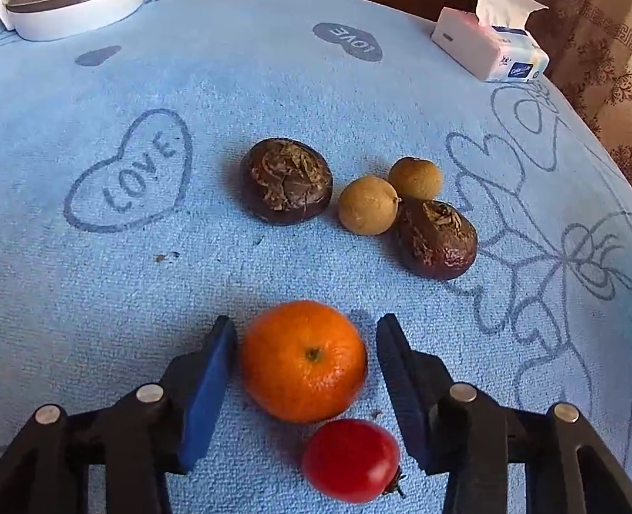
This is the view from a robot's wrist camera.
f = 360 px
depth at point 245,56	22.4 cm.
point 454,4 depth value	101.3 cm.
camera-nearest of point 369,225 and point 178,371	Point 178,371.
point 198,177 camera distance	15.8 cm.
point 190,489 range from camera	9.3 cm.
